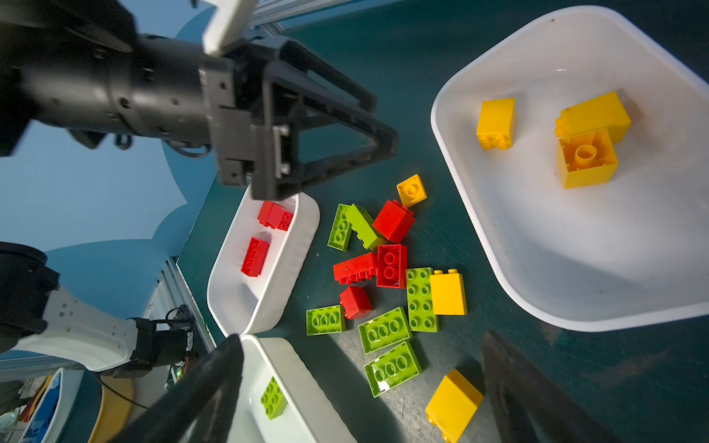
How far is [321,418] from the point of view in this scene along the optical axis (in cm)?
28.2

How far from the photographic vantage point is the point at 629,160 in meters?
0.22

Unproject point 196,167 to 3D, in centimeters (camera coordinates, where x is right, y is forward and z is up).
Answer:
(-46.4, 72.2, 10.0)

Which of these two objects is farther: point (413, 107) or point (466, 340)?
point (413, 107)

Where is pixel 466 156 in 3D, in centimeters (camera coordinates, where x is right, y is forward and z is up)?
(12.4, 28.0, 5.0)

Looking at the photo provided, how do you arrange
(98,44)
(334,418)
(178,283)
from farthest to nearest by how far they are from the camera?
(178,283), (334,418), (98,44)

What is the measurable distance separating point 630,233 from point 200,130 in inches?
13.05

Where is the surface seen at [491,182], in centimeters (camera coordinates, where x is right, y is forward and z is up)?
(15.2, 27.9, 2.2)

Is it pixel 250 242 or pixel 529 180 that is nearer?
pixel 529 180

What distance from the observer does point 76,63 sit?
0.408ft

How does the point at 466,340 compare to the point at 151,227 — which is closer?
the point at 466,340

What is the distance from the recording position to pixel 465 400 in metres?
0.22

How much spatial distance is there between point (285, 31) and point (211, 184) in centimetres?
47.5

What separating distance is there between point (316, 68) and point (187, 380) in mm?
161

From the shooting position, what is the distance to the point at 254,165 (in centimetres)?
13.5

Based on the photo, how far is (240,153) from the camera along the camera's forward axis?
130 mm

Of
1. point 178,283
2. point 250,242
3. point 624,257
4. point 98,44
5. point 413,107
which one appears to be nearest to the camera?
point 98,44

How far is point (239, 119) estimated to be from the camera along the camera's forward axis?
4.84 inches

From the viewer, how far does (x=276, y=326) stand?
1.359 feet

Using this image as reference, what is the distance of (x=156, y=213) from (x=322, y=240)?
0.58 meters

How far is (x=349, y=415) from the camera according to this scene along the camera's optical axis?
0.992 feet

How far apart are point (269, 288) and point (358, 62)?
410 mm

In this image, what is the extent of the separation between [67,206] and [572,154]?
3.059 ft
